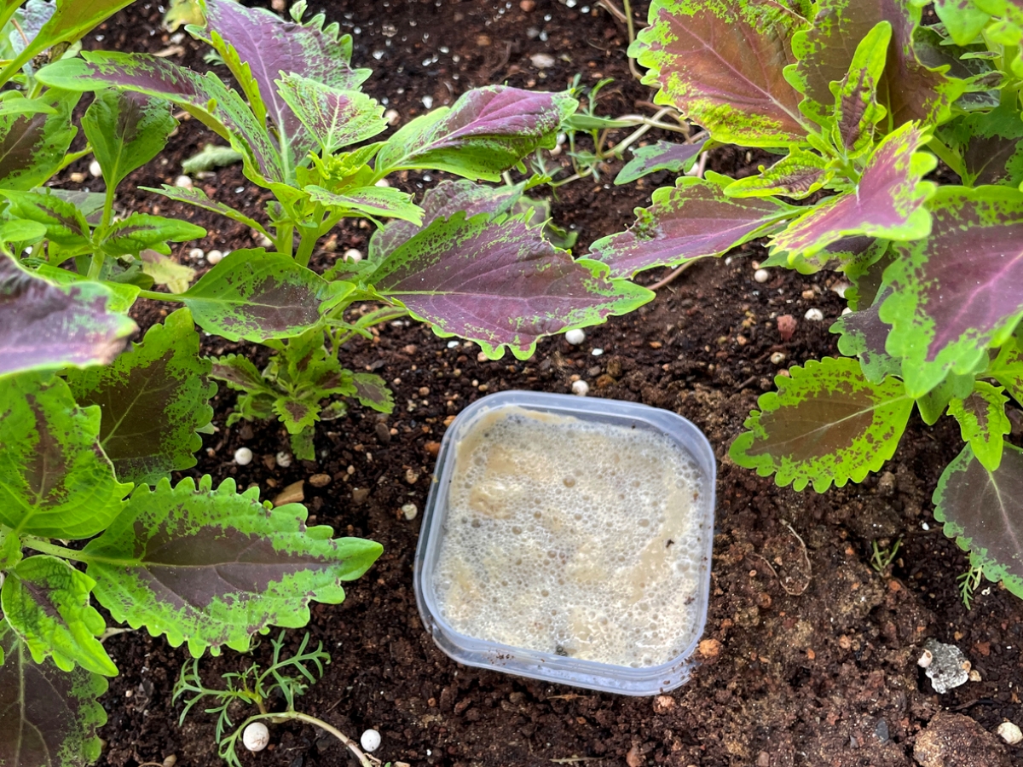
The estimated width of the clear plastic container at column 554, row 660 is 10.3 centimetres.
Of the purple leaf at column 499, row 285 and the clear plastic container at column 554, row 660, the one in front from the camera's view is the purple leaf.
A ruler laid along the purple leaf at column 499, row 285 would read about 7.5 centimetres.
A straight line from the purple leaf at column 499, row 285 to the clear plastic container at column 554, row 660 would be 14.2 centimetres long.
